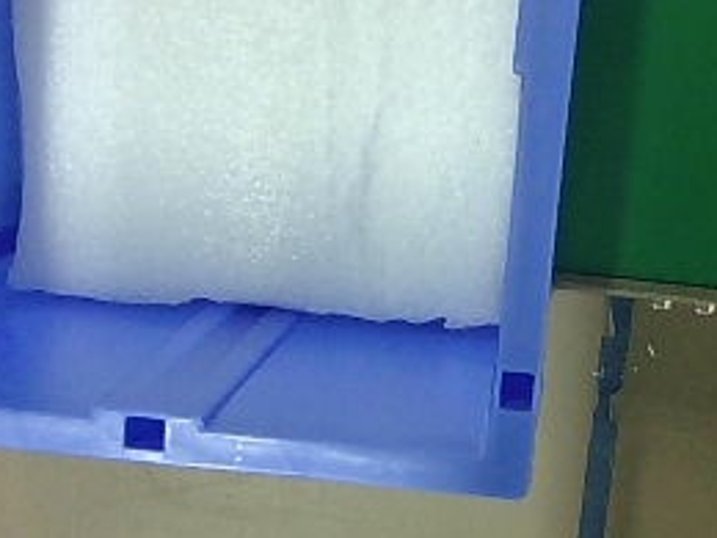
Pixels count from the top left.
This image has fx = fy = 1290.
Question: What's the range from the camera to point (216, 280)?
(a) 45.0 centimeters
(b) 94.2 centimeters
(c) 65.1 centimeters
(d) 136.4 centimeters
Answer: (a) 45.0 centimeters

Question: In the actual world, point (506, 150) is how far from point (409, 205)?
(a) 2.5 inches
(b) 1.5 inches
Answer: (b) 1.5 inches

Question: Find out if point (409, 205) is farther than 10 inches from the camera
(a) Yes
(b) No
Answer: (a) Yes

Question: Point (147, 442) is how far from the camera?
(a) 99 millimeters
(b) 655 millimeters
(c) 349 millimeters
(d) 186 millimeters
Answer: (c) 349 millimeters

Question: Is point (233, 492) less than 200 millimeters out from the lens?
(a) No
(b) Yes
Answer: (a) No

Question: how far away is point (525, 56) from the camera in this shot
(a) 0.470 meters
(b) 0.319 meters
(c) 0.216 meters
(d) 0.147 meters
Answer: (b) 0.319 meters

